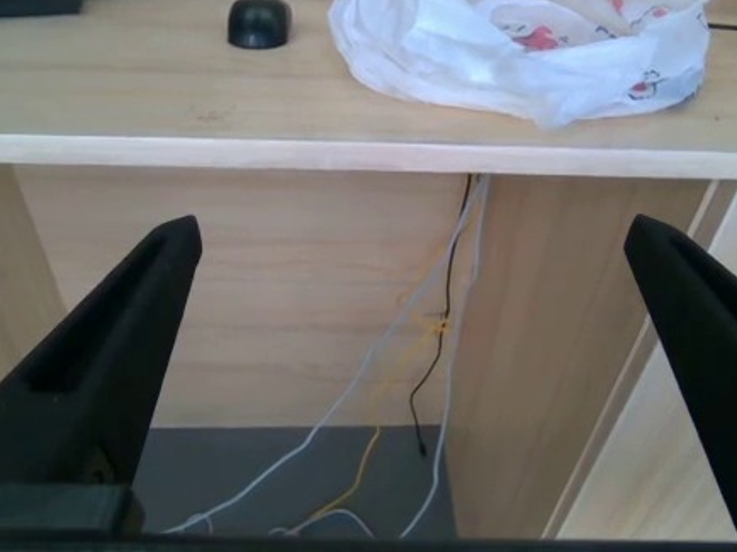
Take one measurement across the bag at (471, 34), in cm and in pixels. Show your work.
Physical span ≈ 27.4 cm
Endpoints: (333, 34), (708, 34)
Span in the image = 708 − 333 = 375 px
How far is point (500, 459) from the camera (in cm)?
78.6
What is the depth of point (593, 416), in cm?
51.3
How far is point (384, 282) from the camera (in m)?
0.954
